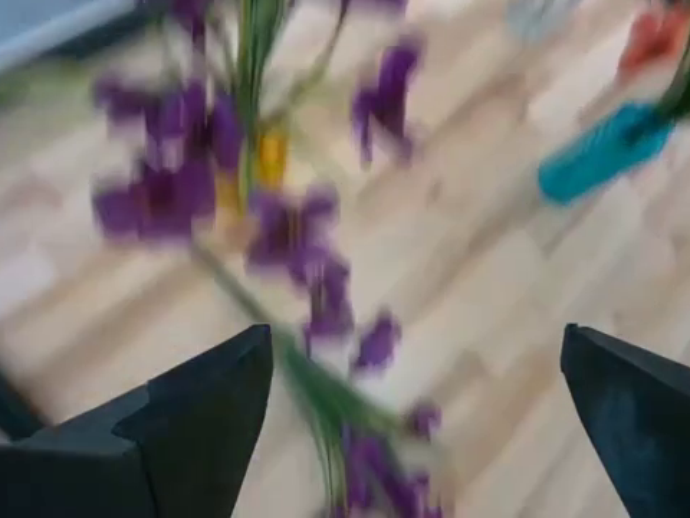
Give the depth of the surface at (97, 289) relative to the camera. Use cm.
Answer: around 36.9 centimetres
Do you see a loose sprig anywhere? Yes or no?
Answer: yes
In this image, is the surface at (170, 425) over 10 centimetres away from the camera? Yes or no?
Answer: no
